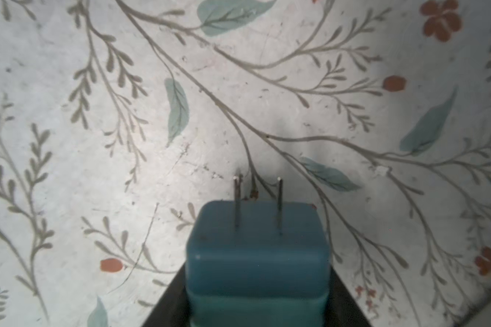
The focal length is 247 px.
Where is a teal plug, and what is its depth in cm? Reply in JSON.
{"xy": [257, 259], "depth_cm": 6.3}
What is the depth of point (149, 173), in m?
0.109
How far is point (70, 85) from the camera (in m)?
0.105
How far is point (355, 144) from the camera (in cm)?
10.6
